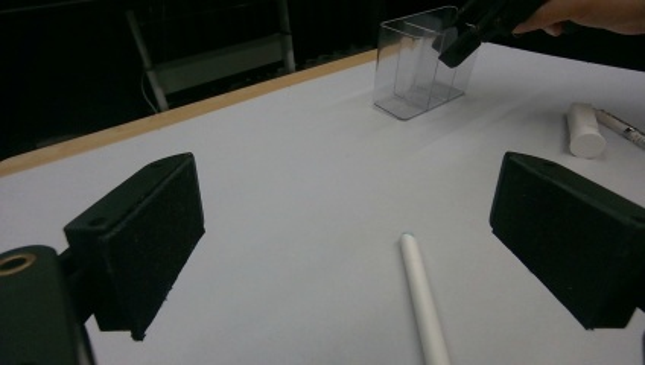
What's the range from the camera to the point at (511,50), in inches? 23.3 in or so.
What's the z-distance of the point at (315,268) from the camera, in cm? Close to 24.2 cm.
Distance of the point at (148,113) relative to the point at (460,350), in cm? ~205.8 cm
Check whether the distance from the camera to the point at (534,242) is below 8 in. yes
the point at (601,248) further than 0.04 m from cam yes
